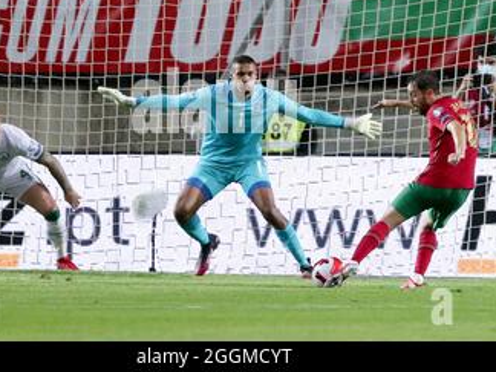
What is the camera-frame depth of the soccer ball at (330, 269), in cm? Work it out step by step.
Edges: (311, 271), (343, 271)
Real size across the line of sight ≈ 23.3 cm
Size in pixels = 343 - 311 = 32 px
Focal length ≈ 1940 px
Distance = focal length · real size / size in pixels = 1940 · 23.3 / 32 = 1412.6 cm
